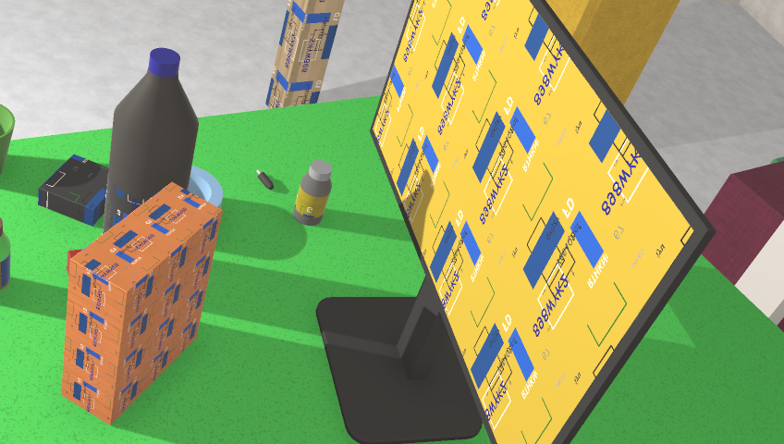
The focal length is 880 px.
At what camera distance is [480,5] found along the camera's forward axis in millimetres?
891

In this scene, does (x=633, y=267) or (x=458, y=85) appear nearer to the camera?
(x=633, y=267)

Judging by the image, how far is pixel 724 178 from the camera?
11.239ft

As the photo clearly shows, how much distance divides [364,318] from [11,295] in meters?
0.417

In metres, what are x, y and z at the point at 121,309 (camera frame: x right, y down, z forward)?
(-0.247, 0.080, 0.804)

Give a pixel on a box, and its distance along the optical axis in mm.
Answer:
[137,300], 817 mm

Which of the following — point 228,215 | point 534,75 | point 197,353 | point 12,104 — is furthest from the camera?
point 12,104

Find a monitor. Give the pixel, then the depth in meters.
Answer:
(508, 235), 0.825 meters

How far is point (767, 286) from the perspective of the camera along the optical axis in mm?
2409

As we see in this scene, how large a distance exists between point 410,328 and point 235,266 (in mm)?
248

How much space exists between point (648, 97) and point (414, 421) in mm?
3051

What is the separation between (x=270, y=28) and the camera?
10.886ft

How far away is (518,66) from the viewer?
817 millimetres

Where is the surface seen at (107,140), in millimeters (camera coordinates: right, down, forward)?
(-404, -116, 1252)

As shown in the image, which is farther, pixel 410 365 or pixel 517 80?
pixel 410 365

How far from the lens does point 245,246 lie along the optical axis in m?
1.169

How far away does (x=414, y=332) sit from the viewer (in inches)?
41.18

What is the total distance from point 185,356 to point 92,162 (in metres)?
0.322

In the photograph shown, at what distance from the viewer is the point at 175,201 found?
35.21 inches
